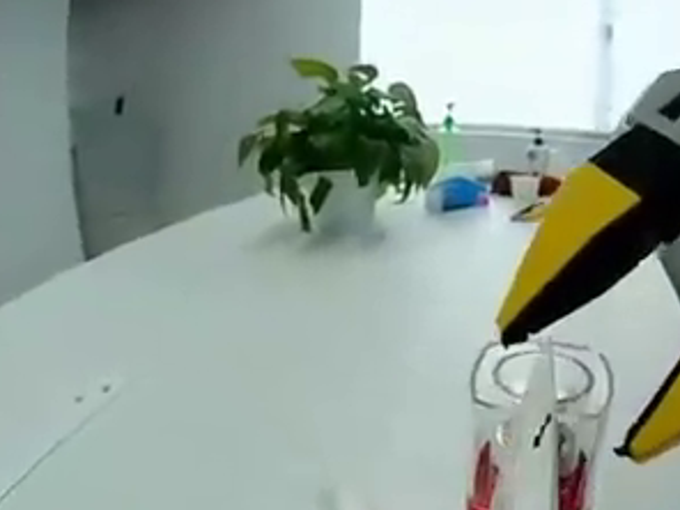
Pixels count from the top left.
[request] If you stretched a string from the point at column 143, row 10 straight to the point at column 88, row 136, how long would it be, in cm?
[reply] 99.0
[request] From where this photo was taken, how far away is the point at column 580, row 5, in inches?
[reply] 76.6
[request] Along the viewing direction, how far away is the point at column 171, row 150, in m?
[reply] 3.039
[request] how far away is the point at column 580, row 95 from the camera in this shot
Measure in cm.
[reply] 206.4
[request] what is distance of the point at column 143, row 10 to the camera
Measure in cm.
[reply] 289.0
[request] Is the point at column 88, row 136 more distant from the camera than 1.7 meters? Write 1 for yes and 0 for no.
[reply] 1
